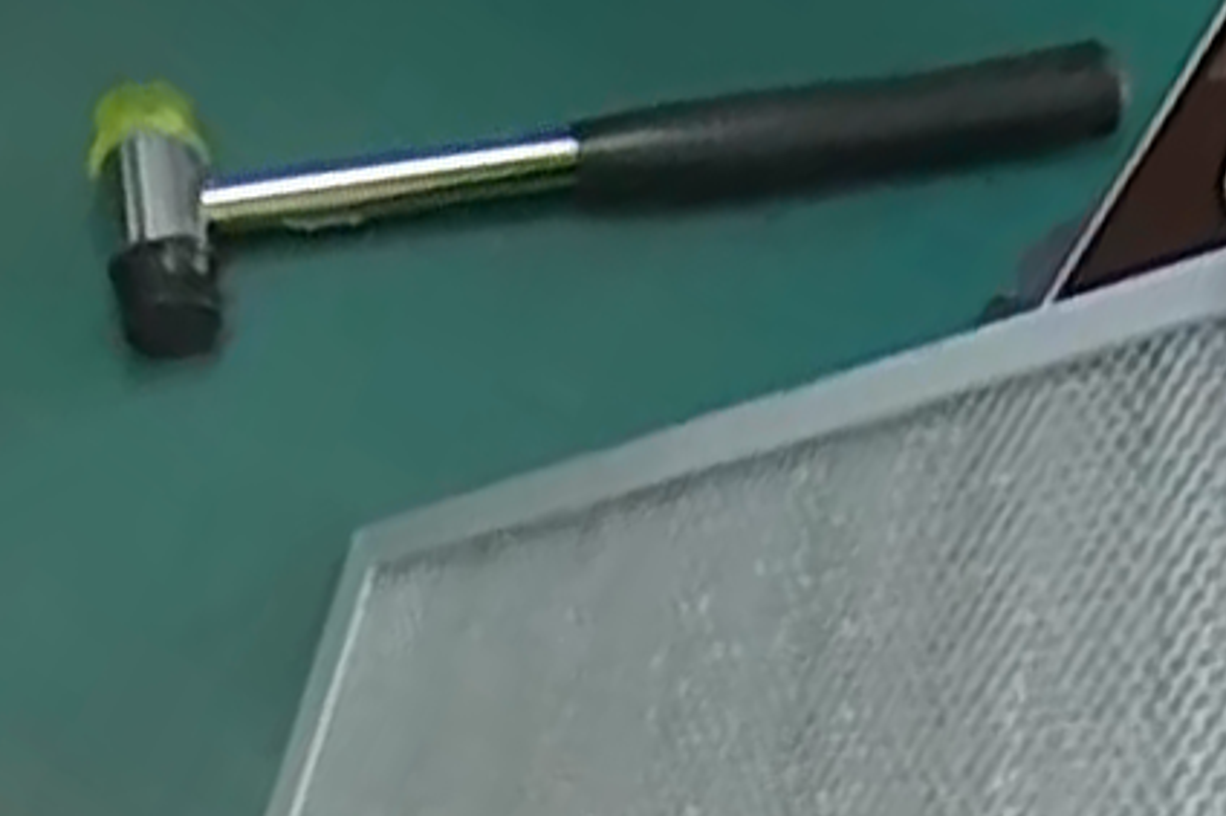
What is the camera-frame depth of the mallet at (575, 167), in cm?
50.5
